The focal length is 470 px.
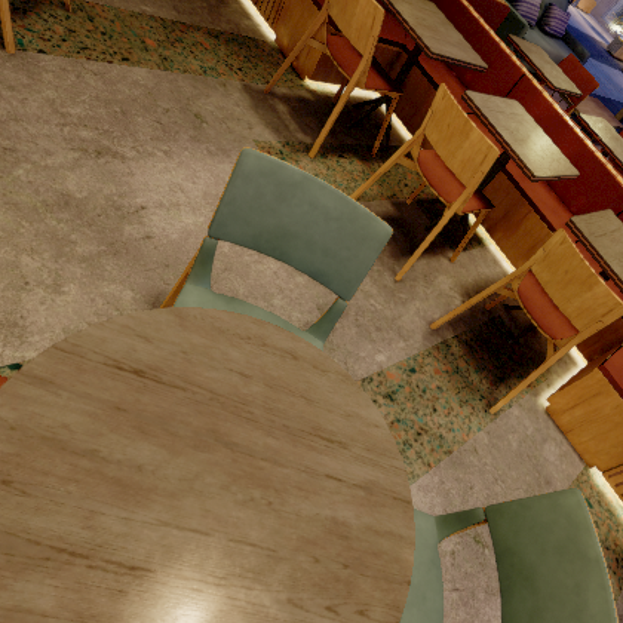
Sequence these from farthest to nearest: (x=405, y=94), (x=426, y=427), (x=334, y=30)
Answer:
1. (x=405, y=94)
2. (x=334, y=30)
3. (x=426, y=427)

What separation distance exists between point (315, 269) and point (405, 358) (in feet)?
3.47

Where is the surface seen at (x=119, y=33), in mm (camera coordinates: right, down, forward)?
(-990, -1465, 2818)

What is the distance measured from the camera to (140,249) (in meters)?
2.02

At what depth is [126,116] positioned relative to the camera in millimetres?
2455

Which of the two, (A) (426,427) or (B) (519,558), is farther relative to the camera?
(A) (426,427)

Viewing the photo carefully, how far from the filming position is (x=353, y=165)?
3.15 m

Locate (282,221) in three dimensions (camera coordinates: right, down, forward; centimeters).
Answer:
(-7, -24, 137)

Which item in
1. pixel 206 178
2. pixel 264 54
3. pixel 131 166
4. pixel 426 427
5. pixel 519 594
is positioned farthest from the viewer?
pixel 264 54

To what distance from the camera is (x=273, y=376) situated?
0.99 meters

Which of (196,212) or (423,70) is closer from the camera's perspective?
(196,212)

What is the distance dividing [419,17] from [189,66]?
1.39 metres

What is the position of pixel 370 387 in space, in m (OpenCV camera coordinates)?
(0.27, 0.35, 2.10)

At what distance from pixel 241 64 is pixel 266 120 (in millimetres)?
520

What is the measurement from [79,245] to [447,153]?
167cm

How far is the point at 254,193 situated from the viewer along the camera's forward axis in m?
1.32

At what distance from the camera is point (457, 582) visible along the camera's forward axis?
1710 millimetres

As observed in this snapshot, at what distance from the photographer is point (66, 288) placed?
179 cm

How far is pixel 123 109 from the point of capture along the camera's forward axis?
2.48 m

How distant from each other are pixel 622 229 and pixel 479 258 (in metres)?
0.89

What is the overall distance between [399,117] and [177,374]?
135 inches

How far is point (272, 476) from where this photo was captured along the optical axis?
85cm

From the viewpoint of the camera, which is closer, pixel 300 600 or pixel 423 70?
pixel 300 600
